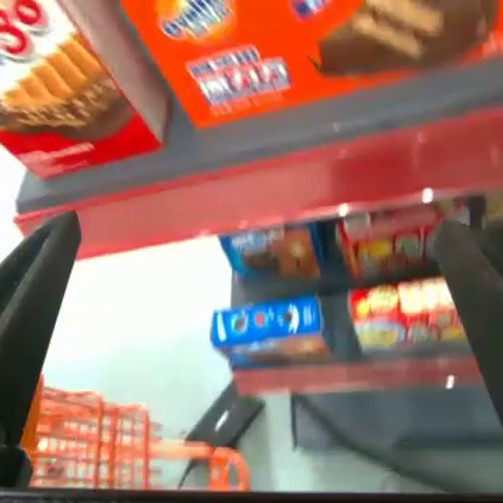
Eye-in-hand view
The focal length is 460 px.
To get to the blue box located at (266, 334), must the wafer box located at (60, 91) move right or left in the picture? right
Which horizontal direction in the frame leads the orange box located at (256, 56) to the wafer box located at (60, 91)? left
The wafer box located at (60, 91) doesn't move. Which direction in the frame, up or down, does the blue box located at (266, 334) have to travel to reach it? up
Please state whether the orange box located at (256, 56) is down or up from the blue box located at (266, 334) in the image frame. up
